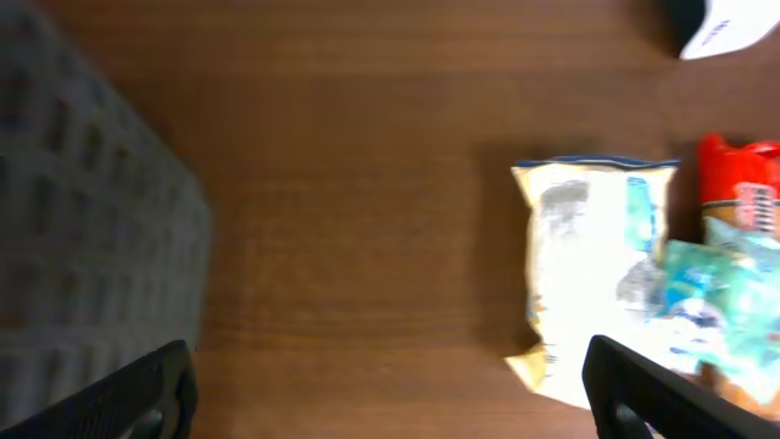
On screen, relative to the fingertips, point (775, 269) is higher.
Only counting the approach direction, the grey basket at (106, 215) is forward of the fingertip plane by 0.11 metres.
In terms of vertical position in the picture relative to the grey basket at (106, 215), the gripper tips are further down.
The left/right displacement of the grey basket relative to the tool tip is 0.15 metres left.
